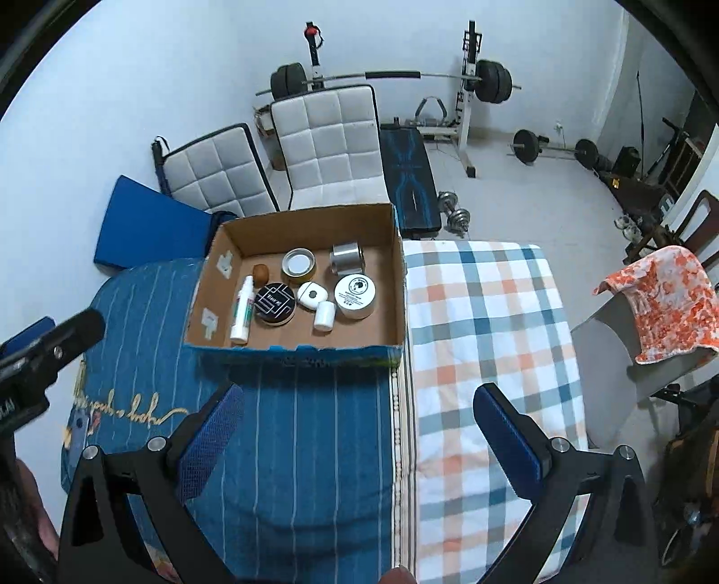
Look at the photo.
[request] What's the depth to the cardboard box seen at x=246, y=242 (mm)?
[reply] Roughly 511 mm from the viewpoint.
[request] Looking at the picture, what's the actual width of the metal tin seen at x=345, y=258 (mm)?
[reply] Something like 56 mm.
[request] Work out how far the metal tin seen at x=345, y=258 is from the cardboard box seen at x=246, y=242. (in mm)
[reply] roughly 220 mm
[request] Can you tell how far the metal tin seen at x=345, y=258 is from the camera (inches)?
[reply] Looks like 17.4 in.
